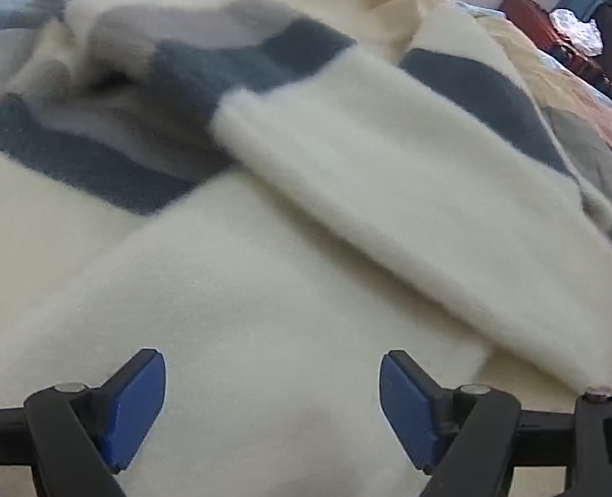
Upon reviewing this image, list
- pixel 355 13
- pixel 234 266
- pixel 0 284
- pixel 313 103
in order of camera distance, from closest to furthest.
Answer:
pixel 0 284 < pixel 234 266 < pixel 313 103 < pixel 355 13

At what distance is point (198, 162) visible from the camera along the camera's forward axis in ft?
0.825

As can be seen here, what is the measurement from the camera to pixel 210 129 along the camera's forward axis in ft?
0.761

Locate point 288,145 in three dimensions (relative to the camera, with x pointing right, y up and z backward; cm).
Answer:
(-0.7, 4.4, -24.1)

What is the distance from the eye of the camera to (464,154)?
301 mm

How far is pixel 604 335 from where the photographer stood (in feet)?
0.874

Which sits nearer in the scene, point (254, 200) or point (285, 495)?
point (285, 495)

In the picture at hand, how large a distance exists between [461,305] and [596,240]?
122 mm

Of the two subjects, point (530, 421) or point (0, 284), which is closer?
point (530, 421)

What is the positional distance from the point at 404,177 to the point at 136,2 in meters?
0.158

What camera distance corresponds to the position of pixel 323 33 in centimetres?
32.0

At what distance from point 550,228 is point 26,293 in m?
0.261

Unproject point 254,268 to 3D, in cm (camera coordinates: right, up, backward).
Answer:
(-2.0, -0.8, -21.5)

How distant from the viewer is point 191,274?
7.82 inches

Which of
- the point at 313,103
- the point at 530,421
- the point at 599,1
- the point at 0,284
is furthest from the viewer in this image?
the point at 599,1

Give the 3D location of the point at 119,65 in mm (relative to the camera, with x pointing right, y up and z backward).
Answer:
(-83, 82, -235)

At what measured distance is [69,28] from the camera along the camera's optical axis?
253 mm

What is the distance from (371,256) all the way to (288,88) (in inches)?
3.84

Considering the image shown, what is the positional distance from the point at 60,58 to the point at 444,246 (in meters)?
0.204

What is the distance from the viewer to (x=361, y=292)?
0.771ft

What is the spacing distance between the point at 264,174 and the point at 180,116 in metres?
0.052

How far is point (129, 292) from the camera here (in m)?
0.181

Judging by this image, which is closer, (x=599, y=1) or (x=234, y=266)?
(x=234, y=266)
